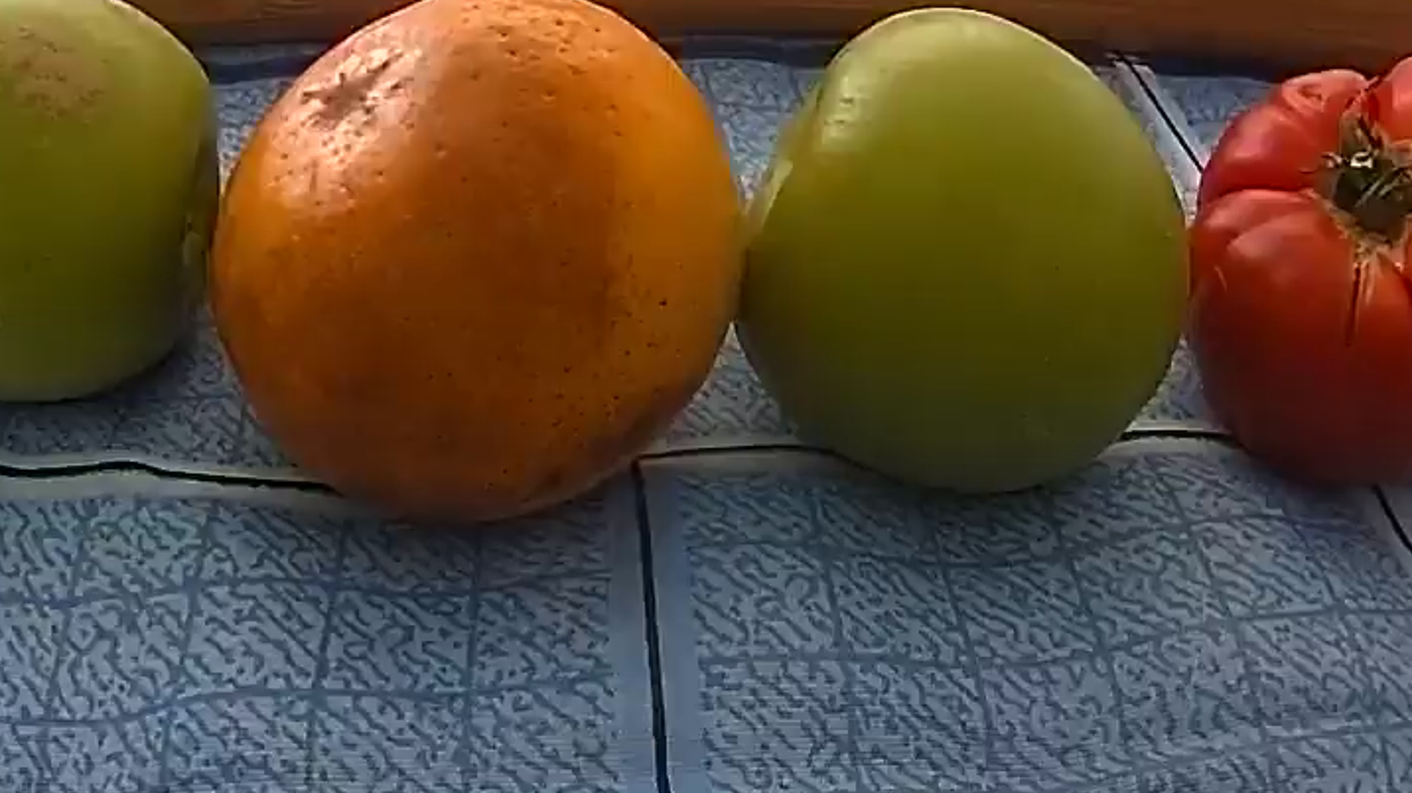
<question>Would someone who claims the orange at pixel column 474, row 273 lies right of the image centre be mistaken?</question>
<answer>yes</answer>
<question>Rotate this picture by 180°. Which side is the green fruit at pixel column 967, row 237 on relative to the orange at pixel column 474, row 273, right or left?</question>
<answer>left</answer>
